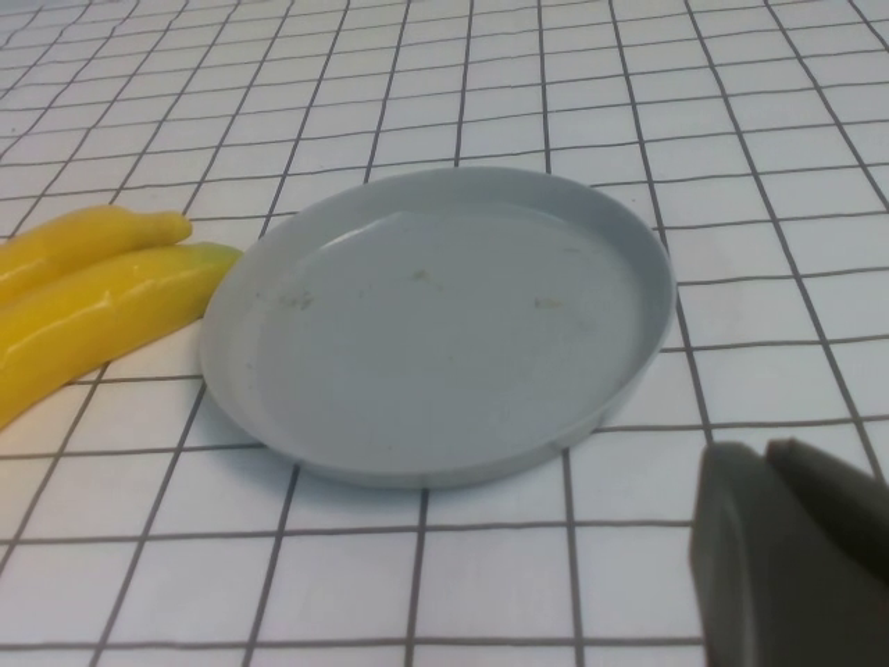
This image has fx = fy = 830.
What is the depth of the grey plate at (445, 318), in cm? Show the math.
Real span ≈ 18.3 cm
Opposite edges: (200, 352), (674, 305)
Span in the image = sqrt((674 - 200)^2 + (352 - 305)^2) = 476 px
Distance = focal length * real span / span in the image = 830 * 18.3 / 476 = 31.9 cm
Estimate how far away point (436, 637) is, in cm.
24.4
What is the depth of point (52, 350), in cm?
33.2
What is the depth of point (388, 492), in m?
0.284
